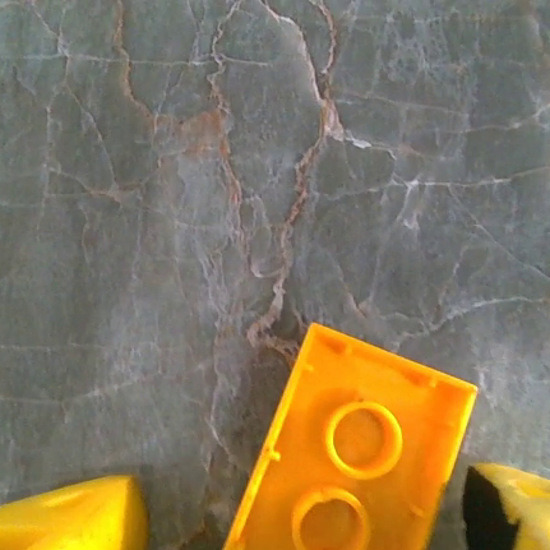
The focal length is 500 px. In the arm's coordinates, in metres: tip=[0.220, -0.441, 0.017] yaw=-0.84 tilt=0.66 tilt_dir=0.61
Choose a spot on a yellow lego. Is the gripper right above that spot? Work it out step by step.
Yellow lego: at (332, 528)
Where the gripper would land: (302, 493)
Gap right in the picture ≈ 0.004 m
Gap up in the picture ≈ -0.004 m
Picture right, in the arm's axes = (cos(yaw), sin(yaw)) = (cos(-0.84), sin(-0.84)) = (0.667, -0.745)
Picture up, in the arm's axes = (-sin(yaw), cos(yaw)) = (0.745, 0.667)
Move = gap right × picture right + gap up × picture up = 0.004 × (0.667, -0.745) + (-0.004) × (0.745, 0.667) = (0.000, -0.006) m
Target = tip + move = (0.220, -0.441) + (0.000, -0.006) = (0.220, -0.447) m
Length of the move = √(0.000² + (-0.006)²) = 0.006 m
Lined up (within 0.02 m)? 0.006 < 0.02, so yes
